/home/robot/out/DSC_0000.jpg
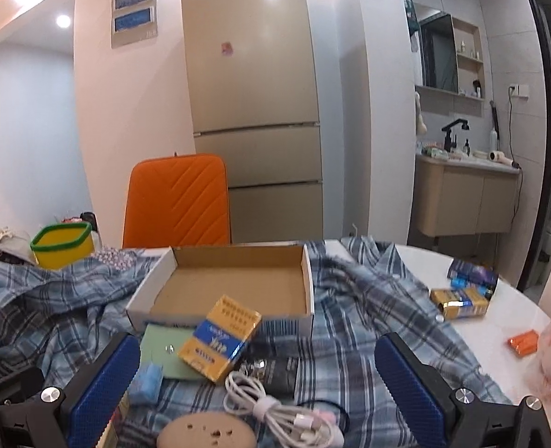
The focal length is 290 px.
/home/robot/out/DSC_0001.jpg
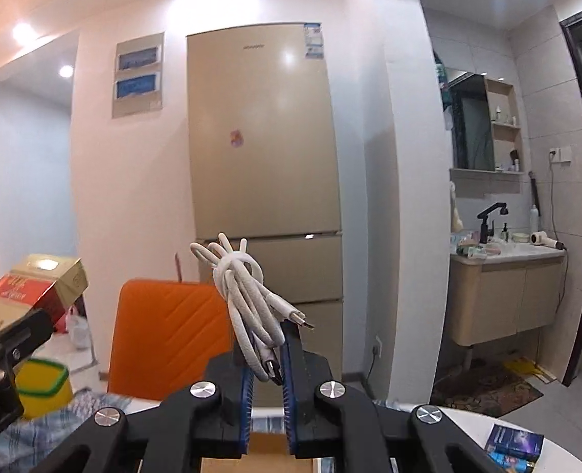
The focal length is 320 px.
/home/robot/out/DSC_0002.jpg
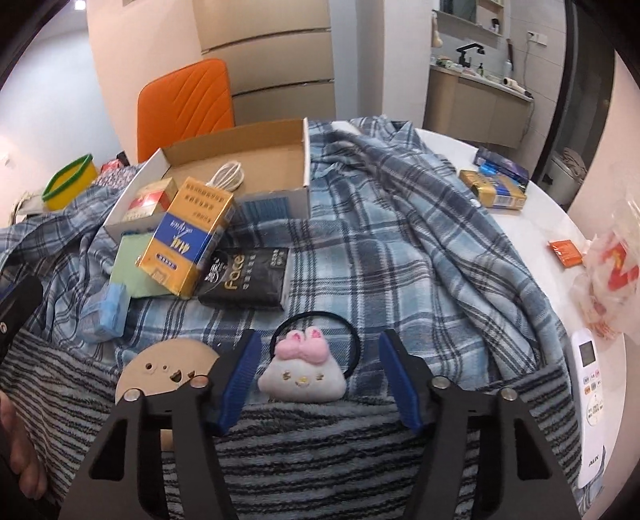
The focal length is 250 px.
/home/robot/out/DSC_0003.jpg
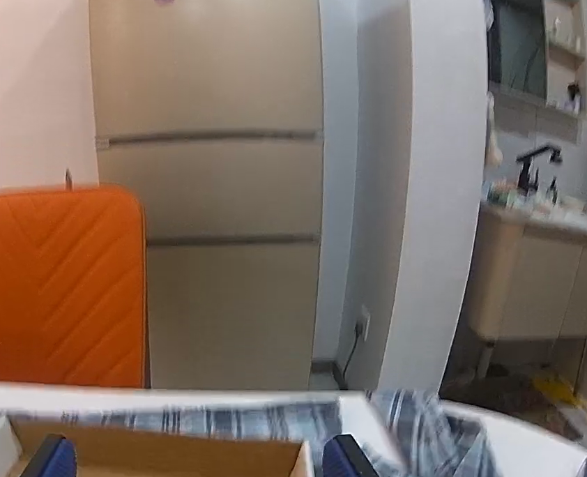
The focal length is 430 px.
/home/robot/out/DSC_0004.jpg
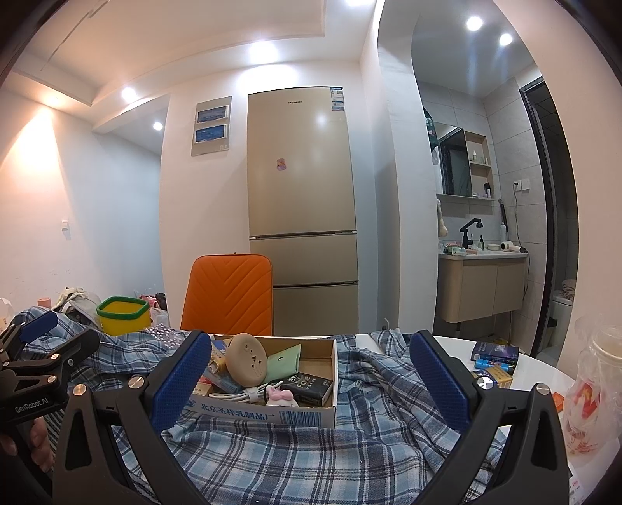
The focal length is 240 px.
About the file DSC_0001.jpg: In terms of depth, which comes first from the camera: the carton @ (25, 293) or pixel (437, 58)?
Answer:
carton @ (25, 293)
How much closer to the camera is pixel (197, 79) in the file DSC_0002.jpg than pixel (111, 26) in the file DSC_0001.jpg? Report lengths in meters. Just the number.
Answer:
0.98
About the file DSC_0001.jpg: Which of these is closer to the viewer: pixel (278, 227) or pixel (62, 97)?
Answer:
pixel (278, 227)
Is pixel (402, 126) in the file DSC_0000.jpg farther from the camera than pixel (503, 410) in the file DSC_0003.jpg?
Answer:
No
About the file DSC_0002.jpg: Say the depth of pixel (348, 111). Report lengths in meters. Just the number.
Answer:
1.37
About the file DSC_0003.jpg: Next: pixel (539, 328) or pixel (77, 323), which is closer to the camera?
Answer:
pixel (77, 323)
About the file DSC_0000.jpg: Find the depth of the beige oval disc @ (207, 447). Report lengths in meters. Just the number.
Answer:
0.16
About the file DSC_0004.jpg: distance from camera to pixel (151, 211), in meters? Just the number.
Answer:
2.86
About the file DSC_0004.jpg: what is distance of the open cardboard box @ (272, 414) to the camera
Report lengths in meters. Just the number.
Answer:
0.24
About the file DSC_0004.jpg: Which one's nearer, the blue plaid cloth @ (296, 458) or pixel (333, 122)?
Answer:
blue plaid cloth @ (296, 458)
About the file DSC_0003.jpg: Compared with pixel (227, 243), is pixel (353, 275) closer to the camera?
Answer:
No
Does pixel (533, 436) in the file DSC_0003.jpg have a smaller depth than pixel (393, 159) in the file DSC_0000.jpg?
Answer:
Yes
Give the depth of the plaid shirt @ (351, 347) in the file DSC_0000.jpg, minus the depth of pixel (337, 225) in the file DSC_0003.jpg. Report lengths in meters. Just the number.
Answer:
-1.30
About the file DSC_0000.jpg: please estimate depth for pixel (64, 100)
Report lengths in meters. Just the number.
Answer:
2.46
